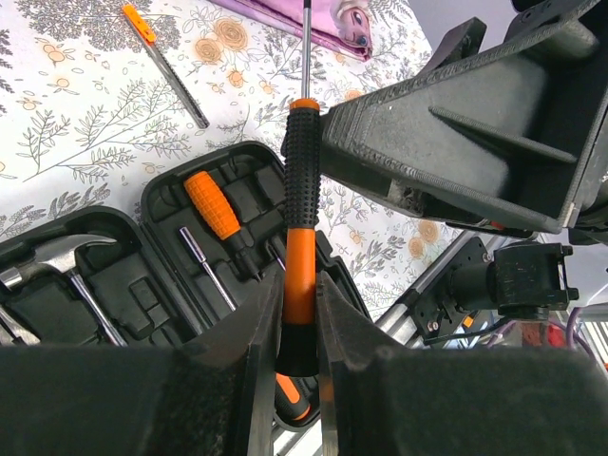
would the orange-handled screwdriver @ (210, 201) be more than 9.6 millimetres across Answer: Yes.
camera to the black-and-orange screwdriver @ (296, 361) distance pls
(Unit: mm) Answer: Estimated at 118 millimetres.
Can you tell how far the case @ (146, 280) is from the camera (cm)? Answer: 28.8 centimetres, roughly.
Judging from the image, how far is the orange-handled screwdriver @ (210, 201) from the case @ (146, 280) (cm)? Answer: Estimated: 8.4 centimetres.
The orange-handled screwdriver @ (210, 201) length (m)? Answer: It's 0.104 metres long.
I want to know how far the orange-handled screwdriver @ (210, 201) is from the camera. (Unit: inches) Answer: The depth is 12.7 inches.
